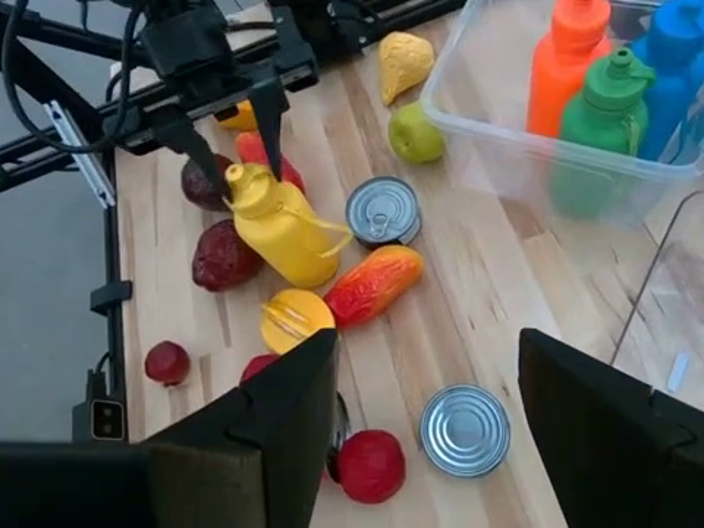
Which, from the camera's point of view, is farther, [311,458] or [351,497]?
[351,497]

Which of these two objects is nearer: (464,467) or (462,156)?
(464,467)

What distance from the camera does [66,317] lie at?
5.523 ft

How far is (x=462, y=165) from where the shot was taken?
507 millimetres

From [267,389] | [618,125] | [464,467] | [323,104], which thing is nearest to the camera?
[267,389]

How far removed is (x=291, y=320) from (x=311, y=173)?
0.730 feet

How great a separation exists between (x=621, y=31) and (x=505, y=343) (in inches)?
13.26

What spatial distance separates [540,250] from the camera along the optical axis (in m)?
0.51

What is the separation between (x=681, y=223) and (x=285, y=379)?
54.5 centimetres

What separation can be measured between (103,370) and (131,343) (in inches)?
1.71

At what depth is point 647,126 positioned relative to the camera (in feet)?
1.31

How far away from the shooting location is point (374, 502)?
42.8 cm

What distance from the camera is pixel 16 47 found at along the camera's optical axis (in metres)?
0.59

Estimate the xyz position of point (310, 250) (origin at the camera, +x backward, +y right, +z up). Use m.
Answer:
(-0.493, -0.042, 0.014)

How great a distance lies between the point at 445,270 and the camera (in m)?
0.53

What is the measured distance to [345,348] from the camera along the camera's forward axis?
1.742 feet

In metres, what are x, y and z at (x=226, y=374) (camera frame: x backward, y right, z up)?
(-0.556, -0.143, -0.128)
